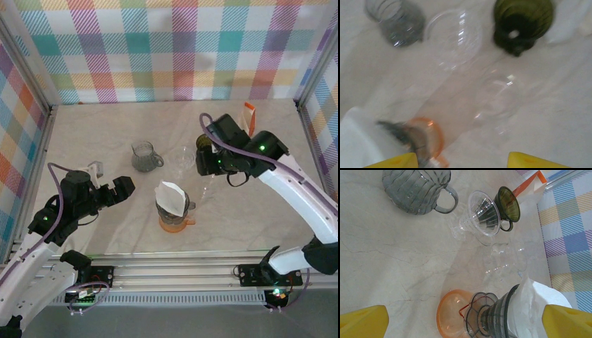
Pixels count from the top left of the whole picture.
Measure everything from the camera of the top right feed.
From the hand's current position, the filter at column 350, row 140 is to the left.
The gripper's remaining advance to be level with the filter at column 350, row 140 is 8 centimetres.
